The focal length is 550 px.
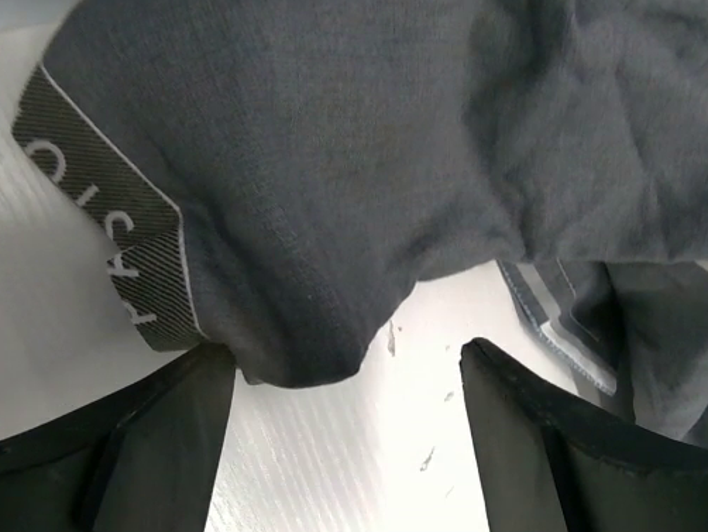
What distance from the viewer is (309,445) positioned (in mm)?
194

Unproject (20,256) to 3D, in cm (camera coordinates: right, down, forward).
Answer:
(-8.9, -0.3, 14.8)

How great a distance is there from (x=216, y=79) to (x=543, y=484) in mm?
104

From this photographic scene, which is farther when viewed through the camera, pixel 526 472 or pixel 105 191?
pixel 105 191

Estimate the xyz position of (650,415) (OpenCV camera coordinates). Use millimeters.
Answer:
(122, 62, 220)

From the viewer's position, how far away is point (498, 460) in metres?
0.112

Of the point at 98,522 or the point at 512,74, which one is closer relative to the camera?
the point at 98,522

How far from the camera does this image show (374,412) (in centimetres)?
20.9

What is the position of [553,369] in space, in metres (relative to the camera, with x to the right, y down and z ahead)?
(0.097, 0.050, 0.262)

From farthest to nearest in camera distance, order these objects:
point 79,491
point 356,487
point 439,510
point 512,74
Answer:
point 439,510
point 356,487
point 512,74
point 79,491

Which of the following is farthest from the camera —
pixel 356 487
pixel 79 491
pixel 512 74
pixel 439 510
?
pixel 439 510

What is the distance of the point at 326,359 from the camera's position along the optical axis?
14.7cm

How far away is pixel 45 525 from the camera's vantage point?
6.5cm

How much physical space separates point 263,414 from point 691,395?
15.9 centimetres

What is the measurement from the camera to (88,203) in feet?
0.483

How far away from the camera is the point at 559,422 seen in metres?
0.086

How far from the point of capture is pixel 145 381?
0.112 metres

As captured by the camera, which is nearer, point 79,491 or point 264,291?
point 79,491

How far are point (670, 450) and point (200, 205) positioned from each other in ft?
0.363

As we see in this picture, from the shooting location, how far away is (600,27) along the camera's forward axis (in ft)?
0.465

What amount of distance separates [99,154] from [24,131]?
24 millimetres

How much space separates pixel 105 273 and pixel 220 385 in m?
0.051

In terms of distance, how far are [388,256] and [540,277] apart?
9.3 centimetres
